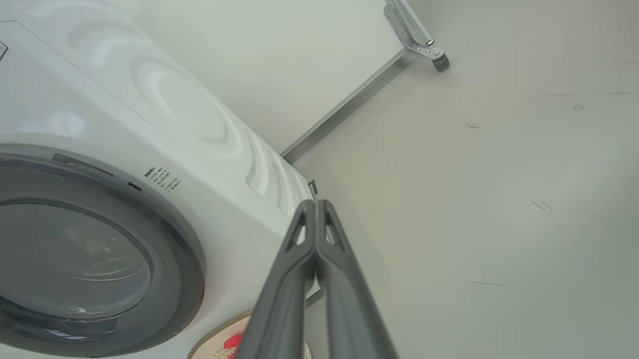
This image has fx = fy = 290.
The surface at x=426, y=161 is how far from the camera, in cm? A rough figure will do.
It's roughly 73 cm from the lens.
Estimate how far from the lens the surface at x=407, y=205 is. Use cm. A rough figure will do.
I'd estimate 68 cm.
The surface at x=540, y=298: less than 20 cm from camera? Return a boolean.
False
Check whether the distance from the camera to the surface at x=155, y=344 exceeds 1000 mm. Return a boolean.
False
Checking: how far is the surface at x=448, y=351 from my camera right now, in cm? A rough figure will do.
43 cm.
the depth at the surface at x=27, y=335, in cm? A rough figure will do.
49 cm from the camera.
